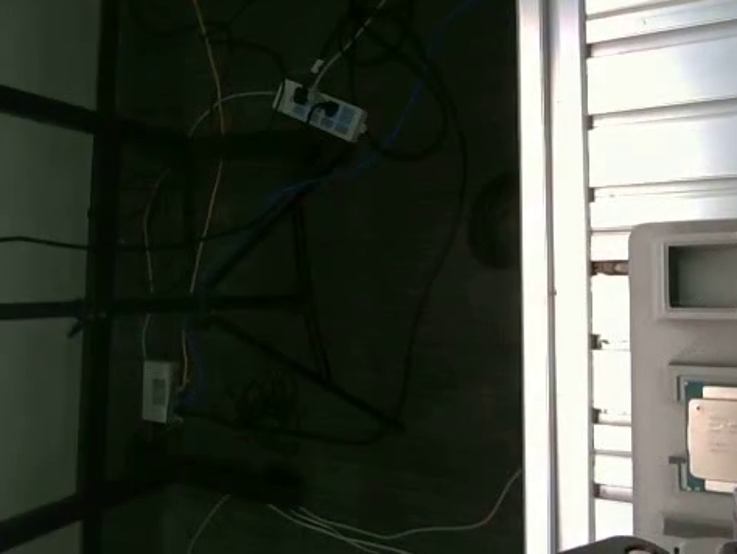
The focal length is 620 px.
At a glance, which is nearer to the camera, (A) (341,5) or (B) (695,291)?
(B) (695,291)

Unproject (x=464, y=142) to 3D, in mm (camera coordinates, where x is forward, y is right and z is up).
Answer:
(1085, 169, 238)

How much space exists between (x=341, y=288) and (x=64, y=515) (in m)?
0.72

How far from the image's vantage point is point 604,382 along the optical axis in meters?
0.30

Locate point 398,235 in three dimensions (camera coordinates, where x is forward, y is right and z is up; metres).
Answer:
(1.138, 0.056, 0.076)

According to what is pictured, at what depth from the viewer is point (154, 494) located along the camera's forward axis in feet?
4.51

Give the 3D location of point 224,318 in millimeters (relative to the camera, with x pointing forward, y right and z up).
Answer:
(1305, -302, -86)

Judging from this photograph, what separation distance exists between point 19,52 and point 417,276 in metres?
0.95

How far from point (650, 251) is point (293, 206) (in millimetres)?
989

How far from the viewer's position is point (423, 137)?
1.12 m

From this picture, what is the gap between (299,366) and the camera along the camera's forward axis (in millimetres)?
1226

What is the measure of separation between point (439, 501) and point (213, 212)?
0.74 metres

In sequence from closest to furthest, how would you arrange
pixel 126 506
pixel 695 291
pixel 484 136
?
pixel 695 291
pixel 484 136
pixel 126 506

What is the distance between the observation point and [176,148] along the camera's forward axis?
1362mm

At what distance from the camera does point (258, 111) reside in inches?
50.60

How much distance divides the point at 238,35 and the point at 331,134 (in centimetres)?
33.0

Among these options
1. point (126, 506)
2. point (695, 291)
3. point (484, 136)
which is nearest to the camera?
point (695, 291)

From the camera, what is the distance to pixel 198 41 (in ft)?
4.43

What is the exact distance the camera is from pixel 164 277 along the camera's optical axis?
138.0 centimetres

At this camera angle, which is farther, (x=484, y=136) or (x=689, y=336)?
(x=484, y=136)

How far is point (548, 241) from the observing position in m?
0.31

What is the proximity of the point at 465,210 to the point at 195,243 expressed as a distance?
1.991ft

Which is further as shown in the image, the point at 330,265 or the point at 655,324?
the point at 330,265
